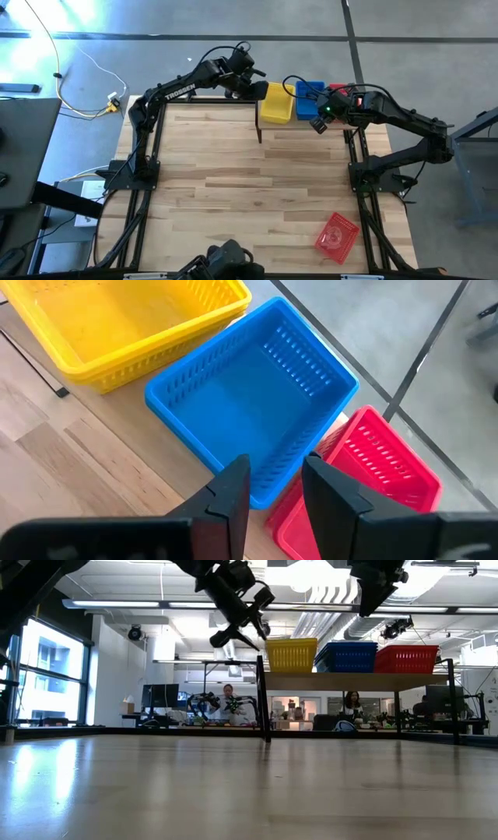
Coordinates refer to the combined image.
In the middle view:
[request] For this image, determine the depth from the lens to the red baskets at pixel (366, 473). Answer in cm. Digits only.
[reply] 29.1
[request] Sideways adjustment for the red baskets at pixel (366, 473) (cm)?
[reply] right by 12.1
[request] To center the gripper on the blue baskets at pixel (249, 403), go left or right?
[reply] left
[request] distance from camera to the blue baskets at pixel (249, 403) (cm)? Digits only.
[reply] 25.5
